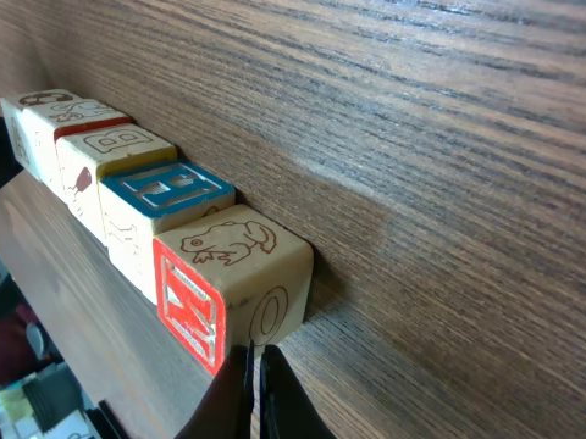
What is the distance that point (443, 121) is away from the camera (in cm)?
7.2

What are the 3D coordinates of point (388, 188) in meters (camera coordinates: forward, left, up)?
(0.084, -0.019, 0.006)

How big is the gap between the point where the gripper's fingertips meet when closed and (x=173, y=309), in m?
0.027

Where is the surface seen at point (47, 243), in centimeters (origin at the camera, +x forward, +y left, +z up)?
(30.2, 19.9, -1.9)

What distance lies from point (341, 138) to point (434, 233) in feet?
0.090

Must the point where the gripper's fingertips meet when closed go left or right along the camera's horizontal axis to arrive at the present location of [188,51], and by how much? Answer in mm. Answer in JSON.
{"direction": "left", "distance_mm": 21}

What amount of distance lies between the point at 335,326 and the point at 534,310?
4.9 cm

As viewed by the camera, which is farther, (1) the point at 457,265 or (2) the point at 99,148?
(2) the point at 99,148

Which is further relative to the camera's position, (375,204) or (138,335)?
(138,335)

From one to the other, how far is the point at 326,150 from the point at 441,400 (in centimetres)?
6.3

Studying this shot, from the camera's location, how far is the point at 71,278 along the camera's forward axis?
0.288 m

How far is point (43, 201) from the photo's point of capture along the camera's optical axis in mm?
269

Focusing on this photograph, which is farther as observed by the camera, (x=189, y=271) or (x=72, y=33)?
(x=72, y=33)

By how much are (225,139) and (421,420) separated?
0.291 feet

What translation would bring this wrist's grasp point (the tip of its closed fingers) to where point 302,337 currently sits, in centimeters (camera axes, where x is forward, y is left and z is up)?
(2.5, -1.2, -0.1)

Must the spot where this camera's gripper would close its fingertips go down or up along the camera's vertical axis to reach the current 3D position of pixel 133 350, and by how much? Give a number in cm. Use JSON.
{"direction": "down", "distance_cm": 4.8}

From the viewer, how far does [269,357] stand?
8.3 cm

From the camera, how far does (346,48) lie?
0.079 meters

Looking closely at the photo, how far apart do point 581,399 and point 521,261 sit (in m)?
0.026

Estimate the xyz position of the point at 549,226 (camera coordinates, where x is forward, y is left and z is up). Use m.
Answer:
(0.067, -0.041, -0.001)

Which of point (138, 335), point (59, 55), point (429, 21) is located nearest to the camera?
point (429, 21)

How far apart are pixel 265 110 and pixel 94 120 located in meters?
0.073

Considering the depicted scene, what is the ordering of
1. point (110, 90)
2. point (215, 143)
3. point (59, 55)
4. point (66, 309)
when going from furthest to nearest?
point (66, 309)
point (59, 55)
point (110, 90)
point (215, 143)

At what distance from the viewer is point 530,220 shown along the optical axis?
68 mm

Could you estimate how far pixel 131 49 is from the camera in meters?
0.128

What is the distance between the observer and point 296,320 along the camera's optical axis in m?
0.111

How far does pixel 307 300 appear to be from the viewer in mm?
112
